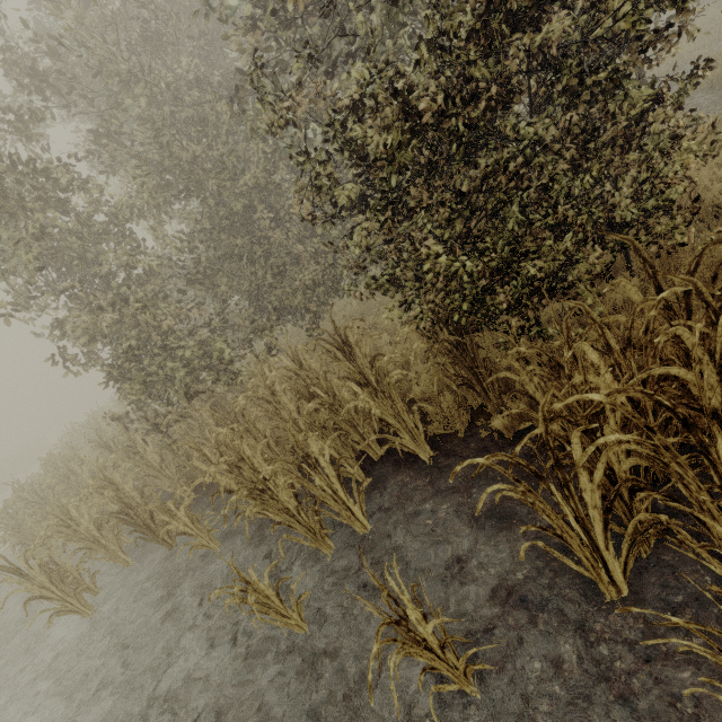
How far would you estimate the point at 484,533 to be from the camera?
334 cm

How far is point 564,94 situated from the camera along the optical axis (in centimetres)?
346

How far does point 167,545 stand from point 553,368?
6.77 metres

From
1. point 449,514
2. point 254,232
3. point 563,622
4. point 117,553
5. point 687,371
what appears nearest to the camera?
point 687,371

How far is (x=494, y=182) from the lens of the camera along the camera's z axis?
9.77 ft

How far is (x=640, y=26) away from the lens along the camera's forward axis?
236 centimetres

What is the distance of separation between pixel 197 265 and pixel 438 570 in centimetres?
756

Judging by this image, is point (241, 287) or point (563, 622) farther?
point (241, 287)

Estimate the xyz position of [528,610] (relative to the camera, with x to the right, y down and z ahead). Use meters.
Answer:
(1.24, 1.85, 2.67)

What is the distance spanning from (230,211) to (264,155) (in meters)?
1.37

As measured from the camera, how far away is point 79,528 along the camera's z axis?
6383 millimetres

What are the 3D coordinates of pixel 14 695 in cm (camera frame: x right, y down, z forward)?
(-538, 518, 559)

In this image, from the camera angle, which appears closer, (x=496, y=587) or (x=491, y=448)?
(x=496, y=587)

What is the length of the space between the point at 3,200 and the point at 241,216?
13.1 ft

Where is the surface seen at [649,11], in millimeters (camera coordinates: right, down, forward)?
(1843, -2233, 2309)

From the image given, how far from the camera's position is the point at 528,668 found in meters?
2.42

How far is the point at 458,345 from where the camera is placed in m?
4.13

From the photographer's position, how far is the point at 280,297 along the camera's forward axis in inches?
352

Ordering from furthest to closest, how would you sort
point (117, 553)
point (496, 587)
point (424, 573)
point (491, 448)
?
point (117, 553) → point (491, 448) → point (424, 573) → point (496, 587)

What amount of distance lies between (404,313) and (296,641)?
3.64m

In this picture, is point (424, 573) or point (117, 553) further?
point (117, 553)

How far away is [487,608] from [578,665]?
666mm

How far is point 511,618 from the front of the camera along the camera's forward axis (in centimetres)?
270
